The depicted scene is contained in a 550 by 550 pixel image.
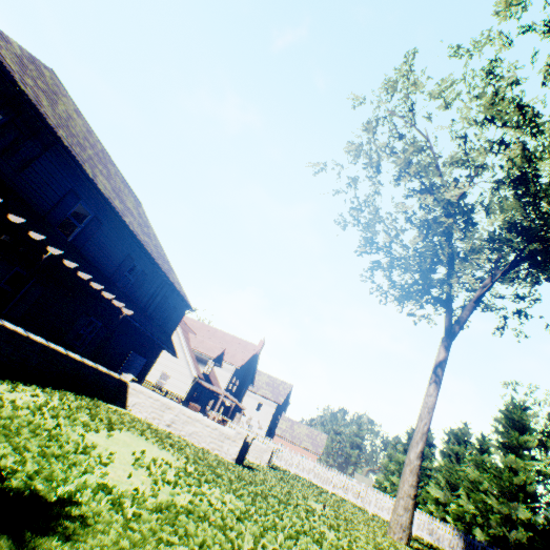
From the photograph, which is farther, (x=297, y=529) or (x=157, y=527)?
(x=297, y=529)

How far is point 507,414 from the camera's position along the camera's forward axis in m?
30.6

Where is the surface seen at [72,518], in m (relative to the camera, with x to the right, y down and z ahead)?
(-2.22, 2.67, 4.06)

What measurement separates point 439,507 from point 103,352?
3756 centimetres

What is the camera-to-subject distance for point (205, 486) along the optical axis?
290 inches

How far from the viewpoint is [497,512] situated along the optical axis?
27.9m

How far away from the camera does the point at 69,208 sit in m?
14.4

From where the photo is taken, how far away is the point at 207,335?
1857 inches

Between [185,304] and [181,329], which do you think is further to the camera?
[181,329]

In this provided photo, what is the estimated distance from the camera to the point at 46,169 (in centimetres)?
1301

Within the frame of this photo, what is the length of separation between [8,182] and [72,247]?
3.64 meters

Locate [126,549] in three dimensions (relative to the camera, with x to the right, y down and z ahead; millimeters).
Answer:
(-1562, 2906, 3906)

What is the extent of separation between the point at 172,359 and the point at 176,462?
2604 cm

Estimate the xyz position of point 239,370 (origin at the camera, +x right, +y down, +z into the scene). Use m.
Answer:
(-4.36, 11.90, 43.71)

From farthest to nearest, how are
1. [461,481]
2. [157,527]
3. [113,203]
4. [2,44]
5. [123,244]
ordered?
[461,481], [123,244], [113,203], [2,44], [157,527]

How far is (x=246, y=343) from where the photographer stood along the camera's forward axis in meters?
47.9

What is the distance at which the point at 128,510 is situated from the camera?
4731 millimetres

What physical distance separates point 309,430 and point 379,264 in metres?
68.8

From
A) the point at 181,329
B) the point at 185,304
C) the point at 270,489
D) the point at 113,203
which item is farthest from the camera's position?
the point at 181,329

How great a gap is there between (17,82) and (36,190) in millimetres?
3750

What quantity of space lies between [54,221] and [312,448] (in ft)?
232

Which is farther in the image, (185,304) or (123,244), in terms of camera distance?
(185,304)

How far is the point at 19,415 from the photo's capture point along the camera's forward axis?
6462mm
